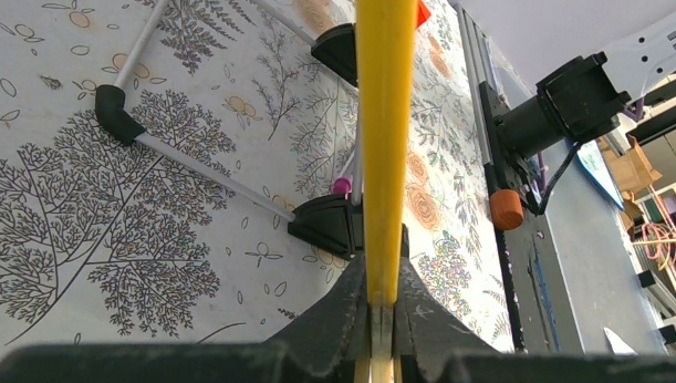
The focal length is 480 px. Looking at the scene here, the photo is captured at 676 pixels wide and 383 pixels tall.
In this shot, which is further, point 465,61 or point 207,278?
point 465,61

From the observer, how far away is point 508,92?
74.2 centimetres

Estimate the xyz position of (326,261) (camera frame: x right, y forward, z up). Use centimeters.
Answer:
(-0.5, 25.8, -3.8)

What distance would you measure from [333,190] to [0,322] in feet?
0.57

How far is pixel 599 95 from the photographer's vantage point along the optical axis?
1.565 ft

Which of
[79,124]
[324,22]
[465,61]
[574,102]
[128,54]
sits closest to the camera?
[79,124]

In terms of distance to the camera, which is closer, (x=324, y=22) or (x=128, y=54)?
(x=128, y=54)

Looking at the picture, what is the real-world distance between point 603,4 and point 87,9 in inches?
31.82

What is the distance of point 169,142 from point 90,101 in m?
0.03

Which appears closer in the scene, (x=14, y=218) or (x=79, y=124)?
(x=14, y=218)

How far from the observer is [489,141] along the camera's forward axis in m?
0.55

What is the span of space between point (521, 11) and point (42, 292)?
821mm

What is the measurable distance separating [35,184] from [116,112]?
0.150 feet

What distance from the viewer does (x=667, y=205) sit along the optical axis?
12.995 ft

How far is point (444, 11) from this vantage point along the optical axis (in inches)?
27.33

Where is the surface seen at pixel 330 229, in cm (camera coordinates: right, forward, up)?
(-0.3, 25.4, -2.0)

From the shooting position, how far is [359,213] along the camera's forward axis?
0.27 meters

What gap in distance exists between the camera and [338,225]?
0.26 metres

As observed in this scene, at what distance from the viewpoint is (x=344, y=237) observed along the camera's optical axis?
0.26 metres

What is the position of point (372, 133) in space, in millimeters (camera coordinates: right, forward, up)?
(5, 62, 8)

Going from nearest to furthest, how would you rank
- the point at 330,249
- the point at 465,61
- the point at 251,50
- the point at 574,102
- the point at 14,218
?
1. the point at 14,218
2. the point at 330,249
3. the point at 251,50
4. the point at 574,102
5. the point at 465,61

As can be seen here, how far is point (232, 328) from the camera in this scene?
0.650 feet

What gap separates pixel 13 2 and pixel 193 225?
111 mm
